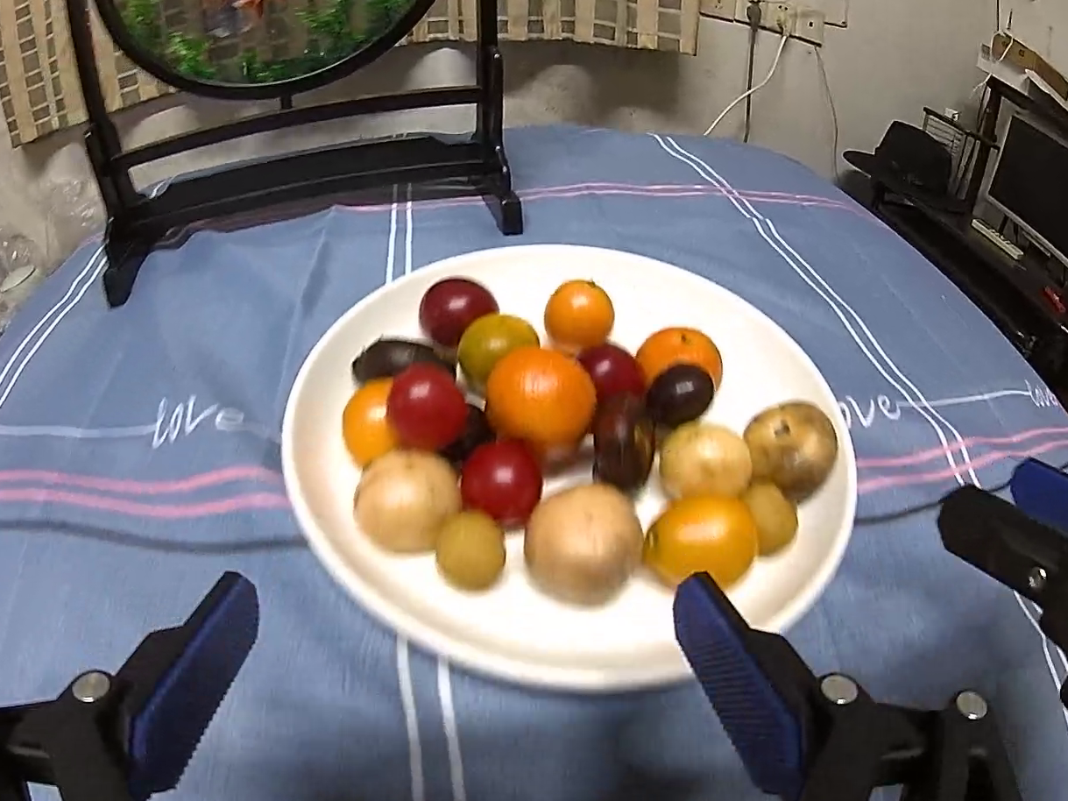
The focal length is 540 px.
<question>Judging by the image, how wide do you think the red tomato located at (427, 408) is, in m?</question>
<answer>0.028 m</answer>
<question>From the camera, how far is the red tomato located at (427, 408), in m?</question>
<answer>0.195 m</answer>
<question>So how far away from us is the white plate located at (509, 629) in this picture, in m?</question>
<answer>0.179 m</answer>
